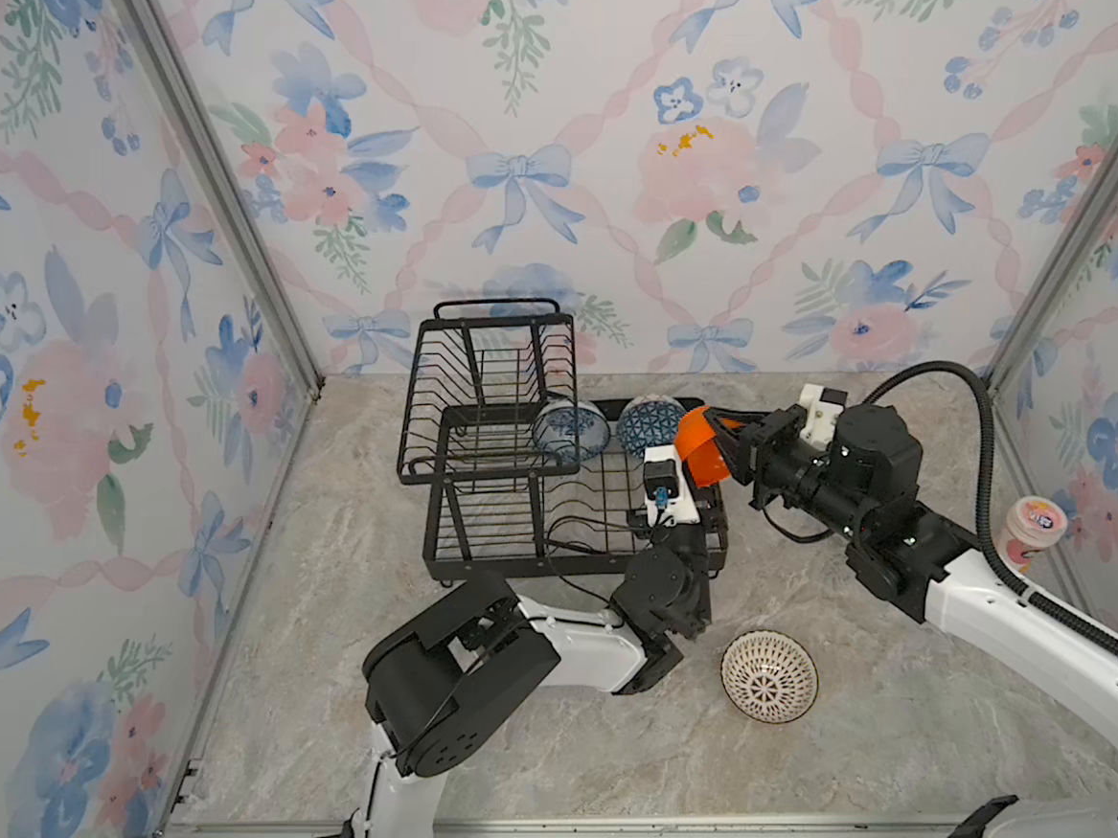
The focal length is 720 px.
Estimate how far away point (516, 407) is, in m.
0.927
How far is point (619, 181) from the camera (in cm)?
98.9
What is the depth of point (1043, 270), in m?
1.078
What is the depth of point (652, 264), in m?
1.090
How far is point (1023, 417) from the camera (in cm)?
119.2
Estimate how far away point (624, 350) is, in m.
1.217
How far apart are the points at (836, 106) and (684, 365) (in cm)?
46.9
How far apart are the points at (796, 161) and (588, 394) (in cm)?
48.0
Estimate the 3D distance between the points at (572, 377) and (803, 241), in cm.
43.2
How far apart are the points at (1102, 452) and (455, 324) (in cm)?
91.2
